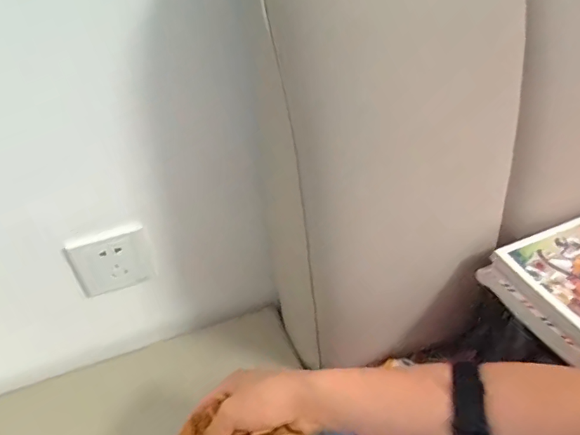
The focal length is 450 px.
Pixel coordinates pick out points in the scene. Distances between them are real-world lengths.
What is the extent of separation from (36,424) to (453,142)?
644mm

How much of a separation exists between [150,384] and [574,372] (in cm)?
55.7

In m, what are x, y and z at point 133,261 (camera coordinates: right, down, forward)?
(-0.190, 0.053, 0.547)

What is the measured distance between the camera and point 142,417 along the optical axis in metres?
0.660

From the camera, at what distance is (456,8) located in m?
0.383

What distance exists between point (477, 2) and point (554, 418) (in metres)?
0.323

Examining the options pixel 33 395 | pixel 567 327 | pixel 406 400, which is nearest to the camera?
pixel 406 400

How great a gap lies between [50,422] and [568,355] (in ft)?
2.098

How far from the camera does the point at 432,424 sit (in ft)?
1.151

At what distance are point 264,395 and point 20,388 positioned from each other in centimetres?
43.1

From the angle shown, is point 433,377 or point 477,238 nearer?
point 433,377

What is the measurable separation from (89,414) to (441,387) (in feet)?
1.703

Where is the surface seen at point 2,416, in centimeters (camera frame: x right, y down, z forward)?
(-38.4, 26.6, 60.0)

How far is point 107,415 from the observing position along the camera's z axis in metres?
0.649

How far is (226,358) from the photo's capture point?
684mm

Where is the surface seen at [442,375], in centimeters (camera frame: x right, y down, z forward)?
(12.3, 12.7, 36.1)

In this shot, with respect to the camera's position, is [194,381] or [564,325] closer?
[564,325]

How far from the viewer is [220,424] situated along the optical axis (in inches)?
15.55

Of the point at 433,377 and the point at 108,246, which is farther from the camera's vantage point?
the point at 108,246

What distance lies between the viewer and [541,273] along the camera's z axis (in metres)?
0.437

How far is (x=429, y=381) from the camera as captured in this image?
1.170 ft

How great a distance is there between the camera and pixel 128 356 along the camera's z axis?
2.221ft

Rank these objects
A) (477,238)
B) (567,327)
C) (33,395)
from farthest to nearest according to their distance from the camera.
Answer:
(33,395) → (477,238) → (567,327)
